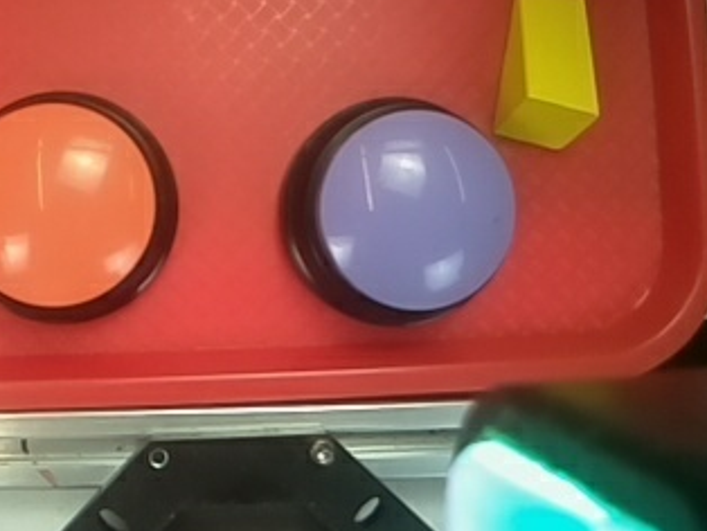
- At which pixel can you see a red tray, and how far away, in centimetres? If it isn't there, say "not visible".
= (239, 354), 28.3 cm
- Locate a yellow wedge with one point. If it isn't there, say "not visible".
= (550, 61)
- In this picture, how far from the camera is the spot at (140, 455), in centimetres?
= 25.3
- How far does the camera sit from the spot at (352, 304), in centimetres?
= 28.0
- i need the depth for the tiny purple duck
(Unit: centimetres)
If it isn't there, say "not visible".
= not visible
